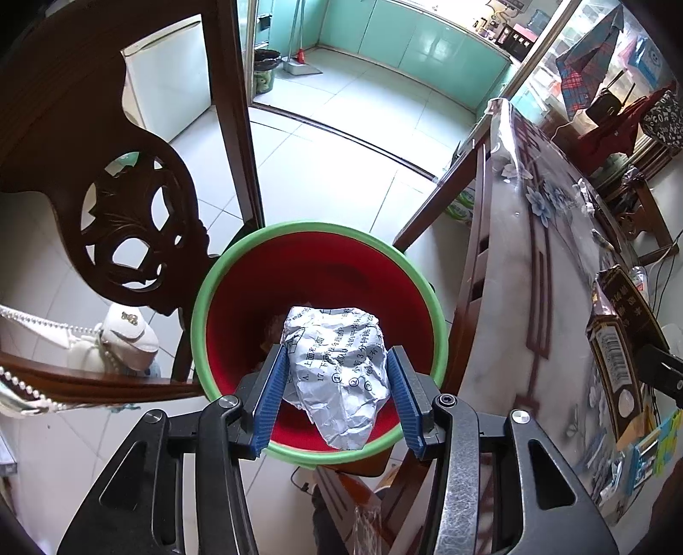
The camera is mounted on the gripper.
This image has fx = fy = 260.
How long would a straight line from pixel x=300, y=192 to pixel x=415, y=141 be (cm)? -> 88.6 cm.
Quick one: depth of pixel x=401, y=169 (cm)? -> 129.3 cm.
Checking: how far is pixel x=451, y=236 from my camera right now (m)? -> 1.184 m.
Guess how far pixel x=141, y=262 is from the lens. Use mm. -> 229 mm.
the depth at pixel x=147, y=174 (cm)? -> 18.8 cm.
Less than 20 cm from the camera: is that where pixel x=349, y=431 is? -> Yes.
